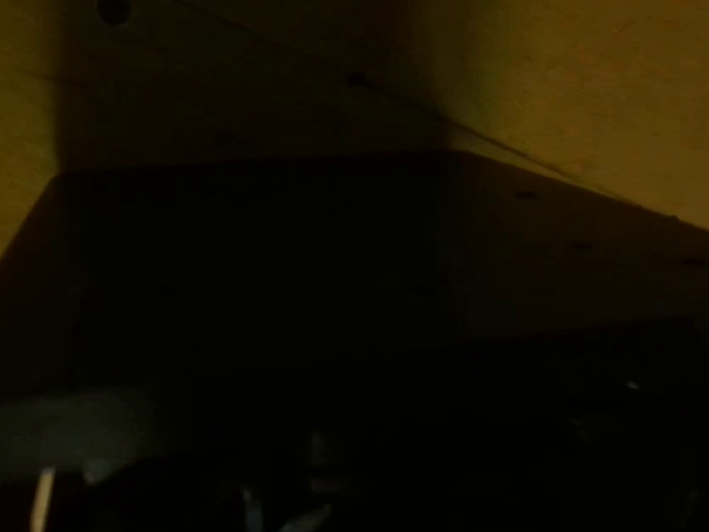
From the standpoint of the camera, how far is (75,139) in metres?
0.182

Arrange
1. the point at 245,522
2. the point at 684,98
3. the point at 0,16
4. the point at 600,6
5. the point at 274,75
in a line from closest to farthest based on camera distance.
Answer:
1. the point at 245,522
2. the point at 0,16
3. the point at 274,75
4. the point at 600,6
5. the point at 684,98

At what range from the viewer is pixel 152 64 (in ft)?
0.598

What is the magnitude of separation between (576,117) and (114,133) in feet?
0.529

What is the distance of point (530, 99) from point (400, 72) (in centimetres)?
5.0

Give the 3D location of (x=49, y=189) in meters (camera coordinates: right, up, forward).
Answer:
(-0.086, 0.022, 0.169)

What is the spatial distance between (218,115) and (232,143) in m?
0.010

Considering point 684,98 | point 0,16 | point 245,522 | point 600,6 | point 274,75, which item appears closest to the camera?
point 245,522

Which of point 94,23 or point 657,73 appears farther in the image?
point 657,73

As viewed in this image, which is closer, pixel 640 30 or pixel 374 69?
pixel 374 69

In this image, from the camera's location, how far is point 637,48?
232mm

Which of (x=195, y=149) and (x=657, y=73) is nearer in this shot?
(x=195, y=149)

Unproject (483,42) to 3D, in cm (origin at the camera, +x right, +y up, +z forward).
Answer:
(4.2, 7.5, 21.3)

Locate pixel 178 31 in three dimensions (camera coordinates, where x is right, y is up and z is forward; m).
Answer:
(-0.053, 0.070, 0.181)

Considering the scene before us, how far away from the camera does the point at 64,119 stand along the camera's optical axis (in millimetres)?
180

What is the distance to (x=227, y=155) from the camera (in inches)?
7.84

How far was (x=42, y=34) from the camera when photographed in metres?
0.170

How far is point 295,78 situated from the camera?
0.197m

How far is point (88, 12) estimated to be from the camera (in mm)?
172

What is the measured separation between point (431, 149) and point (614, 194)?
80 mm

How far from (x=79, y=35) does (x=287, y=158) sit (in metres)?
0.073

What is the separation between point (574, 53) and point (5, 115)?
188 millimetres

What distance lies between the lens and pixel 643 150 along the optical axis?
248 mm
